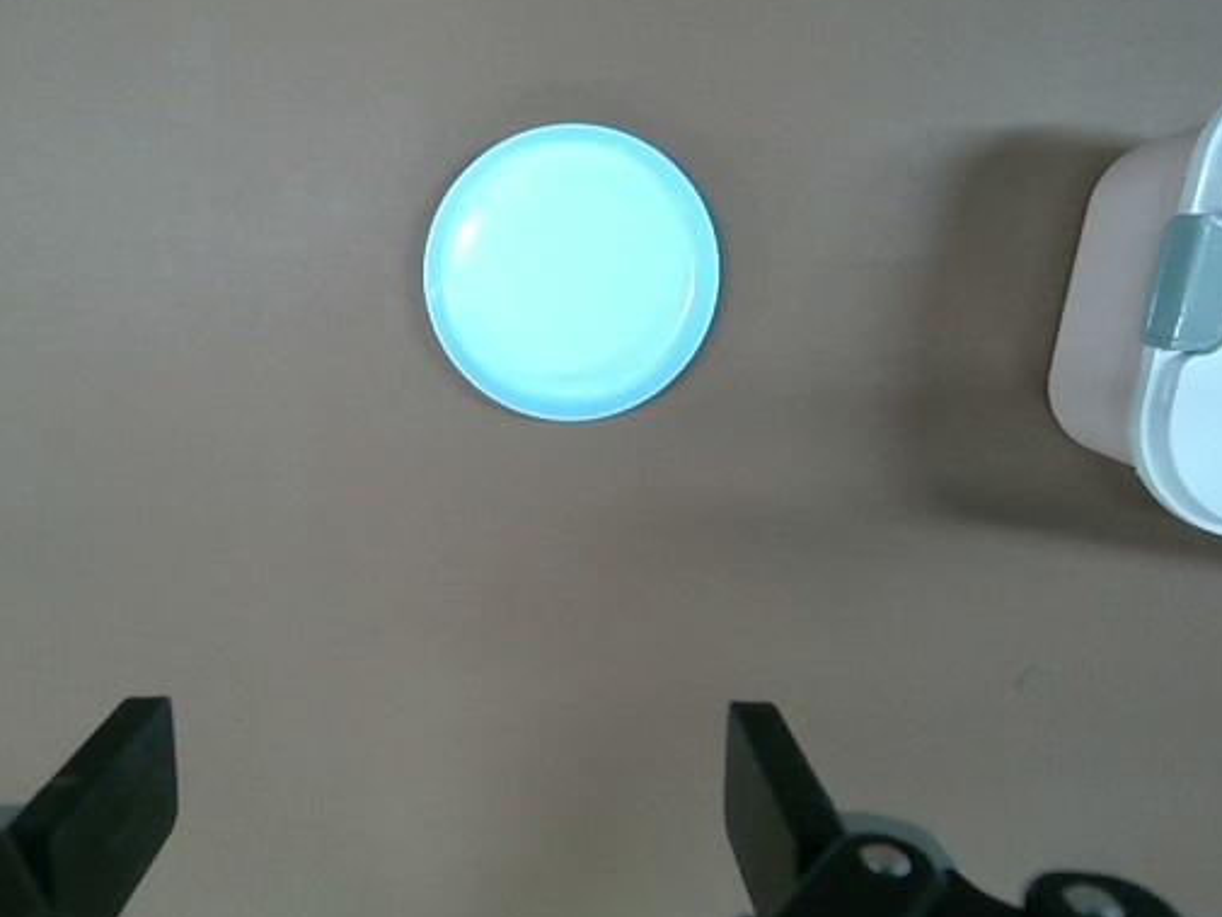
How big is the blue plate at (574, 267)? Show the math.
Real size ~ 18.6 cm
Edges: (571, 124), (571, 419)
Apparent size = 419 - 124 = 295 px
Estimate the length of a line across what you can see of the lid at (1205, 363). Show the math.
Real size ~ 19.4 cm
Edges: (1205, 131), (1205, 526)
Apparent size = 526 - 131 = 395 px
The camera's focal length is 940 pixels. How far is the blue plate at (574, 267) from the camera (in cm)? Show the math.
Depth = focal length * real size / apparent size = 940 * 18.6 / 295 = 59.3 cm
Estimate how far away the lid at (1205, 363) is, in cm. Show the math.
Depth = focal length * real size / apparent size = 940 * 19.4 / 395 = 46.2 cm
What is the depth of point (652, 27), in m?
0.588
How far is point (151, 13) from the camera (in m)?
0.596
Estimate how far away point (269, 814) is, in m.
0.664
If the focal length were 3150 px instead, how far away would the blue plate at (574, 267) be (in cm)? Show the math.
Depth = focal length * real size / apparent size = 3150 * 18.6 / 295 = 198.6 cm
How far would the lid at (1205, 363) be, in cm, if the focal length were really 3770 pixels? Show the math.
Depth = focal length * real size / apparent size = 3770 * 19.4 / 395 = 185.2 cm
